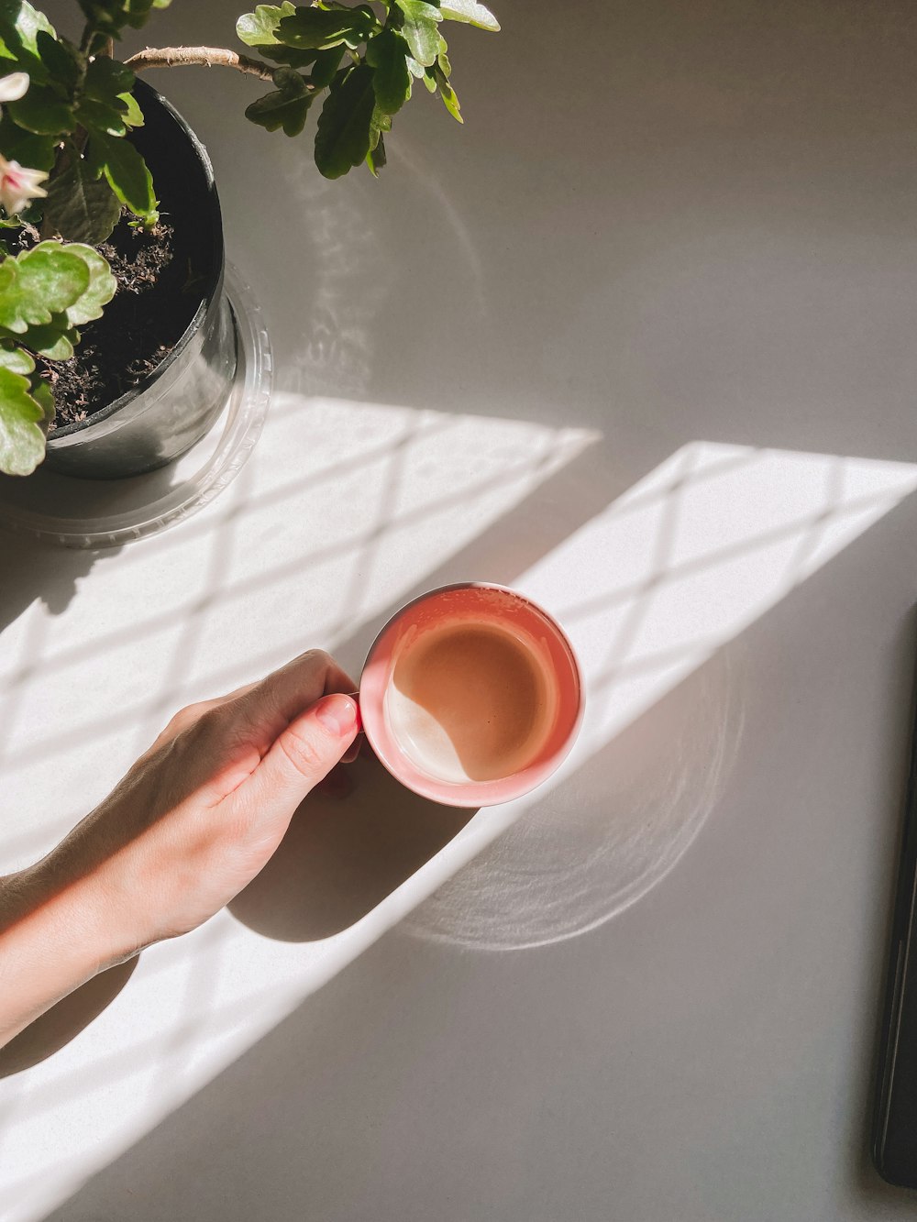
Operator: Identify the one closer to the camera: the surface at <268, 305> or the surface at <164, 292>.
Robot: surface at <164, 292>
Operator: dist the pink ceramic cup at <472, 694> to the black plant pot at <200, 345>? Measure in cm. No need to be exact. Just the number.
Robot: 17
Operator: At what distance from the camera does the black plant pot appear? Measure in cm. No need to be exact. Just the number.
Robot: 44
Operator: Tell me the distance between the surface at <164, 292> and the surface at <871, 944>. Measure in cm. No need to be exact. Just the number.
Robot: 37
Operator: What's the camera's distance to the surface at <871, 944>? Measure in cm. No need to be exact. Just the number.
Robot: 49
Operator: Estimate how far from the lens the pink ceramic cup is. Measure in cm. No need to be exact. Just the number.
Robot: 48
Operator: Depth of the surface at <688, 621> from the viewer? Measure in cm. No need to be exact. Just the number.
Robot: 50
